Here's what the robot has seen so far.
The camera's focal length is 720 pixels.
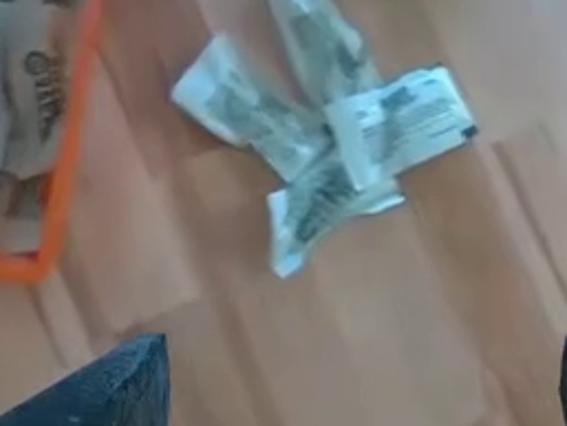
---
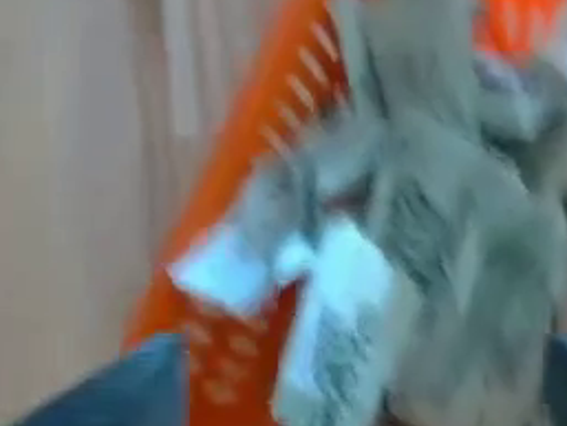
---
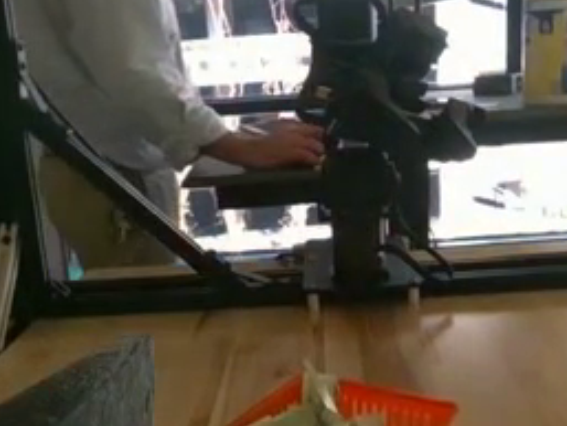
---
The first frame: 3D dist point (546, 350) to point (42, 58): 22 cm.
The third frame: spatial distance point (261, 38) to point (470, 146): 279 cm.
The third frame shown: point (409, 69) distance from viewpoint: 64 cm.
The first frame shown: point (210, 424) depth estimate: 26 cm.
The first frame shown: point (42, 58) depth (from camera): 25 cm.
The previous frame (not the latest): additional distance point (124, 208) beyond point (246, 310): 8 cm.
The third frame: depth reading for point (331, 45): 63 cm.
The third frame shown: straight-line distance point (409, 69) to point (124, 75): 54 cm.
